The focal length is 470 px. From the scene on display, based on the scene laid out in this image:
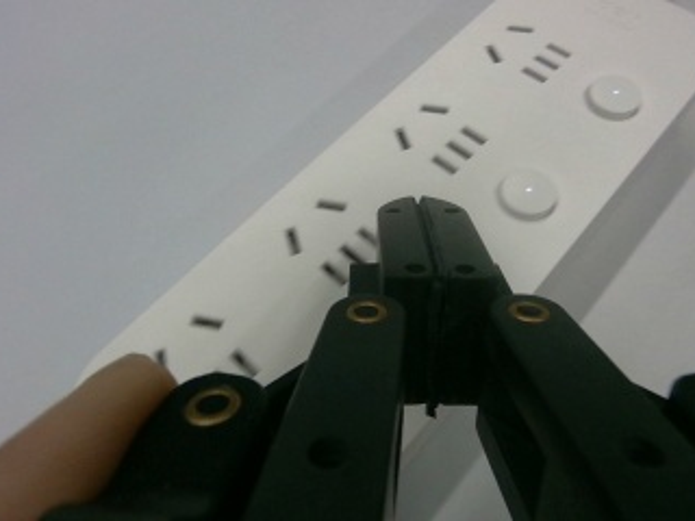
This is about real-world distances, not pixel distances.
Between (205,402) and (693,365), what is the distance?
0.14m

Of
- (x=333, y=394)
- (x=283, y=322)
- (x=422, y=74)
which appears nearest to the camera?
(x=333, y=394)

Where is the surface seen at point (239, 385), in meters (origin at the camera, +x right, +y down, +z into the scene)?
(-0.015, 0.018, 0.067)

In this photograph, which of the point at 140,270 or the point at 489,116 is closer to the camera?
the point at 489,116

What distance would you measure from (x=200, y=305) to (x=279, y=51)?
124 mm

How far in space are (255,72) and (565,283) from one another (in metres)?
0.14

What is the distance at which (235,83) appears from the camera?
0.625 feet

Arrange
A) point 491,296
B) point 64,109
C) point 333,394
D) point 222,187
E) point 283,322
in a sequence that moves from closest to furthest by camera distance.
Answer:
point 333,394
point 491,296
point 283,322
point 222,187
point 64,109

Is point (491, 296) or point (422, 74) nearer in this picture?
point (491, 296)

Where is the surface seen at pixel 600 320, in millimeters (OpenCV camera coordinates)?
(78, 18, 139)

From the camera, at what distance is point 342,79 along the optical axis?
7.29 inches

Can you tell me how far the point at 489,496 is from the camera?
12.5cm

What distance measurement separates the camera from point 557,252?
11.5cm

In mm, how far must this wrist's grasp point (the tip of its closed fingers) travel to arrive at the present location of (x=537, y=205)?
35

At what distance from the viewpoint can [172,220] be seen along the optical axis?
167 millimetres

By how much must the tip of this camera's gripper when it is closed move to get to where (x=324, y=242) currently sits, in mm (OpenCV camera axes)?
(-24, -7, 12)

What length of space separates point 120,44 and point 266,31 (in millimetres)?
63

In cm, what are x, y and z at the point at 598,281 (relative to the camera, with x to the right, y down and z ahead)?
(7.9, 0.7, 14.3)

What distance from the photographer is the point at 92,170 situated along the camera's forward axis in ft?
0.59

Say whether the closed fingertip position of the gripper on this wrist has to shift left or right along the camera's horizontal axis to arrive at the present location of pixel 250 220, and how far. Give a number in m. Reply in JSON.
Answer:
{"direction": "left", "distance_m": 0.044}

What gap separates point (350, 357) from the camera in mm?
68

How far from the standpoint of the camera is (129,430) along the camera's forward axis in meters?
0.06

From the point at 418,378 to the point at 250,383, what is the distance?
0.110ft

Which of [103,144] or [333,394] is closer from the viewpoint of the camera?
[333,394]

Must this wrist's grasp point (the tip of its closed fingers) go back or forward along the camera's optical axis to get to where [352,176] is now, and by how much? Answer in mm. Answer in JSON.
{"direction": "forward", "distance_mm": 18}

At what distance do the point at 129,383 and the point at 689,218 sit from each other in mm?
168

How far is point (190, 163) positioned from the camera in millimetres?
176
